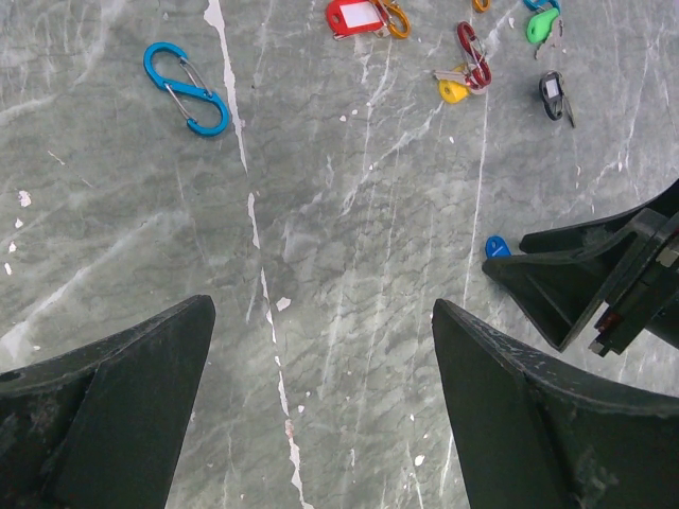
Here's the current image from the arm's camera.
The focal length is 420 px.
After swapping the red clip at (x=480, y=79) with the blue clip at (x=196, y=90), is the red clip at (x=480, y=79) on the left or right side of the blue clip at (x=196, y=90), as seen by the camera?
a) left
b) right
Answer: a) left
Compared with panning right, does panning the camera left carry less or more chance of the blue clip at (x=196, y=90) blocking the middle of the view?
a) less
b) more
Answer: b) more
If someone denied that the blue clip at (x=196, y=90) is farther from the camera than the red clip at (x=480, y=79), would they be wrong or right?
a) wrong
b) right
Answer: b) right
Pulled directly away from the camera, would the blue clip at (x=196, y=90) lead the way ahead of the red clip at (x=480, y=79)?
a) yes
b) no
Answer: b) no
